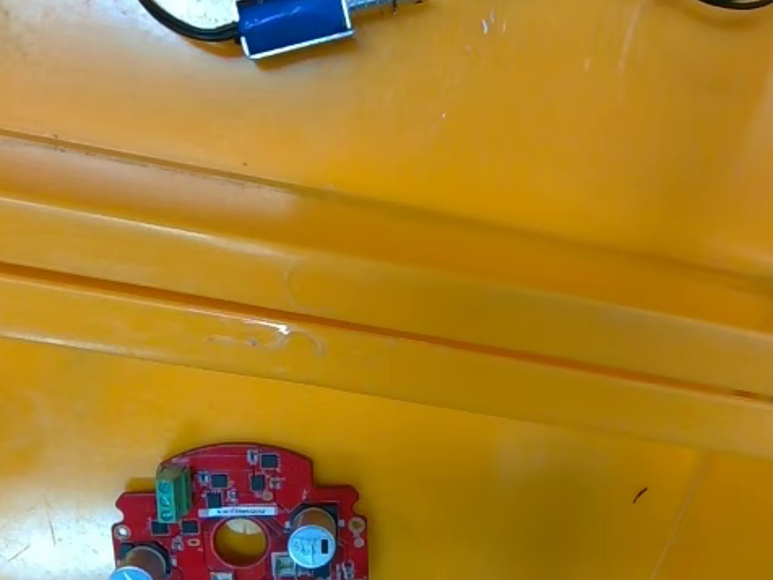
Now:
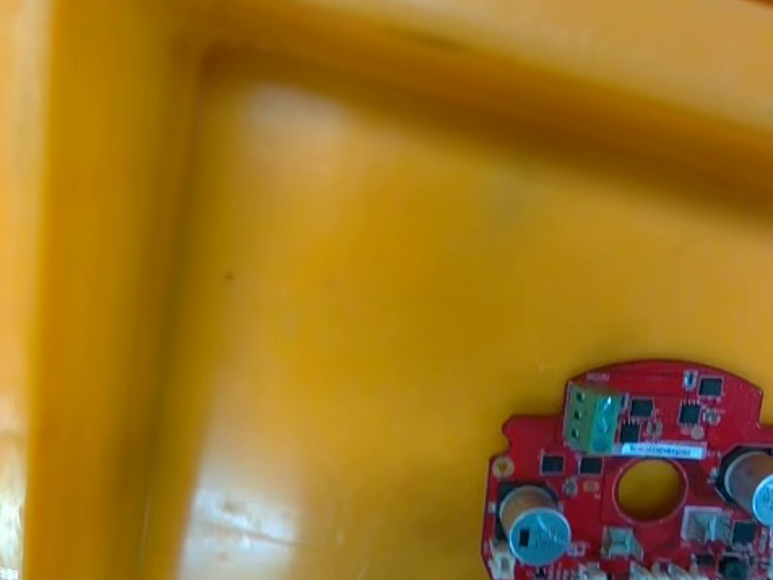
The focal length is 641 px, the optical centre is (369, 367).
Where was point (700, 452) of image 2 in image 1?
[273, 510]
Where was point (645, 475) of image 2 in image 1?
[239, 529]
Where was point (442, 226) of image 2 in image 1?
[36, 360]
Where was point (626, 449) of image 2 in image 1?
[213, 512]
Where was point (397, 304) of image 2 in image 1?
[18, 417]
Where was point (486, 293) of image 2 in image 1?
[82, 404]
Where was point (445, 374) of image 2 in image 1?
[69, 465]
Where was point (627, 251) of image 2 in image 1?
[179, 367]
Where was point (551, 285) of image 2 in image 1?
[129, 395]
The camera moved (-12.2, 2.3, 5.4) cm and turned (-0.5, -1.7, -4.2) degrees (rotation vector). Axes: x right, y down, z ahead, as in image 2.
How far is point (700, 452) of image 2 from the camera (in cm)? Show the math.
In image 1: (273, 510)
Lens distortion: small
Corrected for the turn = (273, 510) rotated by (0.5, 1.7, 4.2) degrees = (283, 497)
Parallax in x = 283 - 700 = -417 px
Pixels from centre = 283 - 369 = -86 px
Depth = (focal length * move right - pixels from centre * move ahead) / parallax = (641 * (-12.2) - (-86) * 5.4) / (-417) = (-7820.2 - (-464.4)) / (-417) = -7355.8 / (-417) = 17.6 cm
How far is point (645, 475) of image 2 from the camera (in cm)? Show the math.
In image 1: (239, 529)
Lens distortion: small
Corrected for the turn = (239, 529) rotated by (0.5, 1.7, 4.2) degrees = (248, 513)
Parallax in x = 248 - 645 = -397 px
Pixels from centre = 248 - 369 = -121 px
Depth = (focal length * move right - pixels from centre * move ahead) / parallax = (641 * (-12.2) - (-121) * 5.4) / (-397) = (-7820.2 - (-653.4)) / (-397) = -7166.8 / (-397) = 18.1 cm
